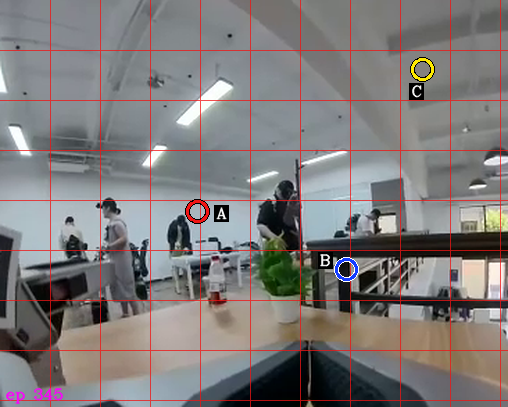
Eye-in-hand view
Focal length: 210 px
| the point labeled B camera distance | 0.71 metres. |
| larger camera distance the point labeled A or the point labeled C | The point labeled A. |
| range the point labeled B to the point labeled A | 5.89 metres. |
